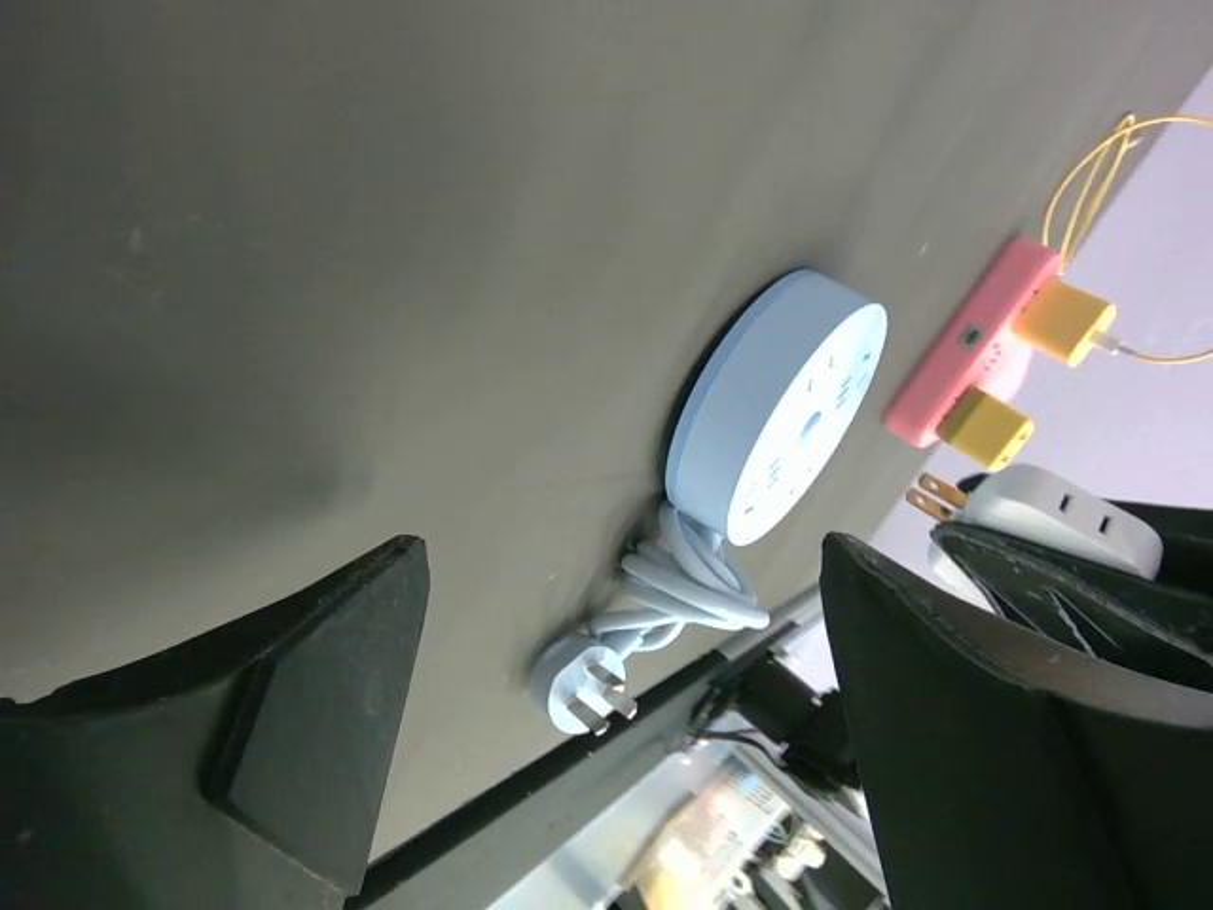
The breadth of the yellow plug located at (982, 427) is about 1.9 in.
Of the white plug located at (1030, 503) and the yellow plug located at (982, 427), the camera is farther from the yellow plug.
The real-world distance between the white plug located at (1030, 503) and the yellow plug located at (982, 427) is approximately 11.5 in.
